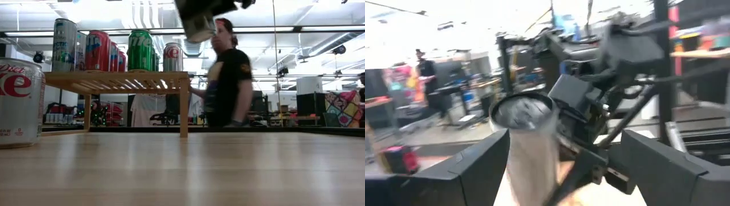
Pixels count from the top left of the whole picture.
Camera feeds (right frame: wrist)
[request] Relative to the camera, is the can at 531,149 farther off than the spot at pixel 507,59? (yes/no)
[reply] no
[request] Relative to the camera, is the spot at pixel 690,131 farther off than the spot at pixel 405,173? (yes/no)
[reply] no
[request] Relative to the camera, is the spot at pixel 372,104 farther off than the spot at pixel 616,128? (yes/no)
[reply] yes
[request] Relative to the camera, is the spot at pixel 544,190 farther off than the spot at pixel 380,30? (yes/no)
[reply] no
